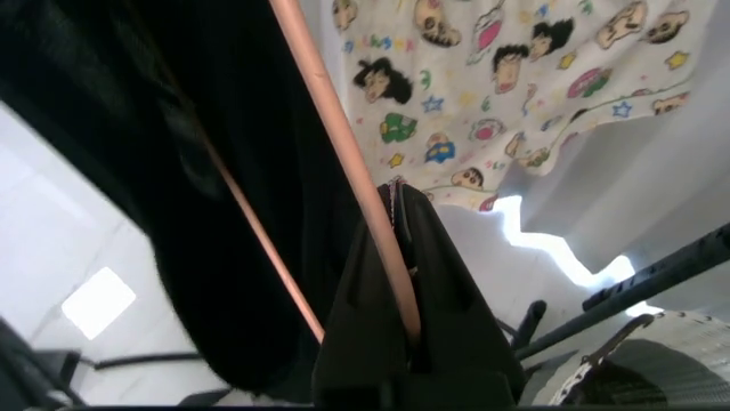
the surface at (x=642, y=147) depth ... 847 millimeters
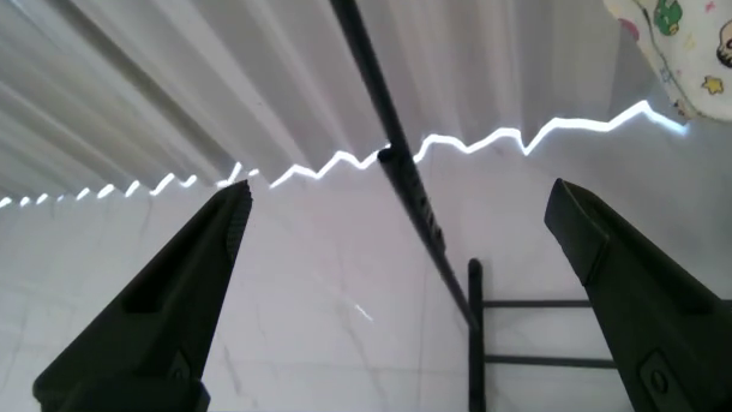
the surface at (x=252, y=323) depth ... 1178 millimeters
